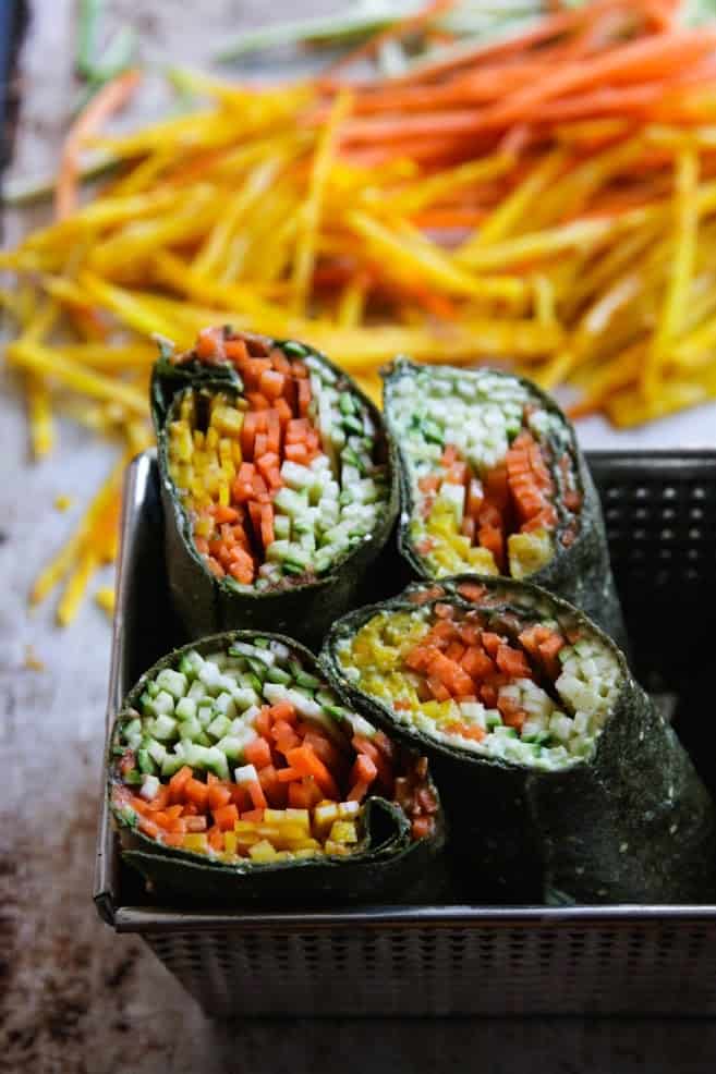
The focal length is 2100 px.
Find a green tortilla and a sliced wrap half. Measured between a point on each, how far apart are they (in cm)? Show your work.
Green tortilla: at (280, 879), depth ≈ 38.3 cm
Sliced wrap half: at (531, 743), depth ≈ 39.4 cm
Difference in the image plane ≈ 5.2 cm
Depth difference = 39.4 − 38.3 = 1.1 cm
Total distance = √(difference in the image plane² + depth difference²) = √(5.2² + 1.1²) = 5.3 cm
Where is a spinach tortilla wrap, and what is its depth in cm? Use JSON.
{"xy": [265, 784], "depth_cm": 39.1}
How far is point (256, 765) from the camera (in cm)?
39.3
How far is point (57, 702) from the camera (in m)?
0.545
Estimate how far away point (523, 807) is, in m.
0.399
